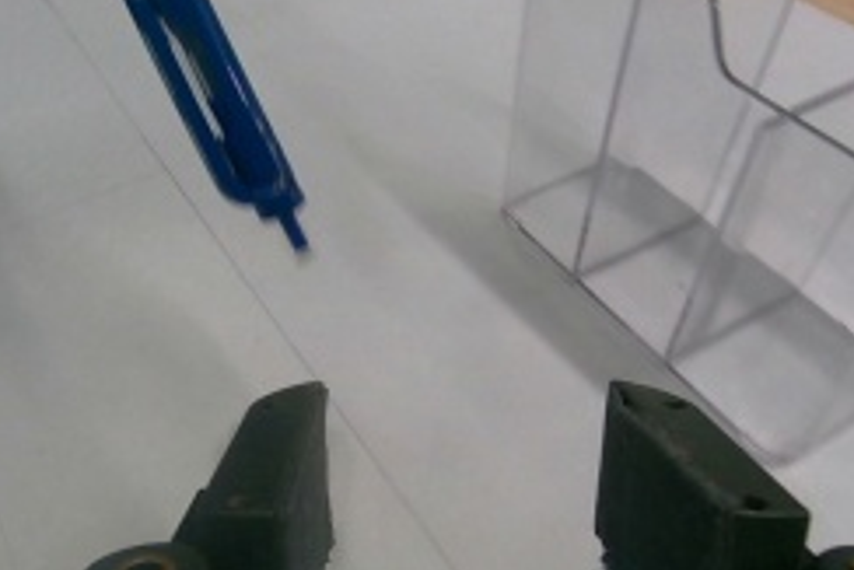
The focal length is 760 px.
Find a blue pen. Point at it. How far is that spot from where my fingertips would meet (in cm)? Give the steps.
Where the fingertips would meet: at (457, 445), depth ≈ 11.2 cm
Blue pen: at (232, 138), depth ≈ 14.2 cm
Ahead = object depth − fingertip depth = 14.2 − 11.2 = 3.0 cm
Right of the fingertips ≈ -4.0 cm
Down from the fingertips ≈ -5.6 cm
Straight-line distance = √(ahead² + right² + down²) = √(3.0² + (-4.0)² + (-5.6)²) = 7.5 cm
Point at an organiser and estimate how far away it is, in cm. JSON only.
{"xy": [782, 190], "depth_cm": 15.9}
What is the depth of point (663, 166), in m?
0.186
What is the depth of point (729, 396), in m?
0.206
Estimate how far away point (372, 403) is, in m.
0.216
